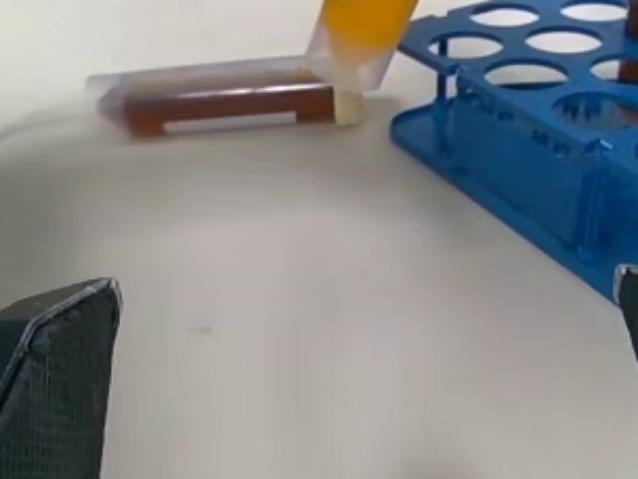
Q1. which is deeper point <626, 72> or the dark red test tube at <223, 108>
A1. The dark red test tube at <223, 108>.

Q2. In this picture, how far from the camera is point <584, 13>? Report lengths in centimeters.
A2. About 38.0 centimeters.

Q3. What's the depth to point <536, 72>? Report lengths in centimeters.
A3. About 32.2 centimeters.

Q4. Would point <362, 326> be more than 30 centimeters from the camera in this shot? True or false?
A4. False.

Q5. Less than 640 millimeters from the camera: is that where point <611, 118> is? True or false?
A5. True.

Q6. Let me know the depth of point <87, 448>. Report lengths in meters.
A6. About 0.086 meters.

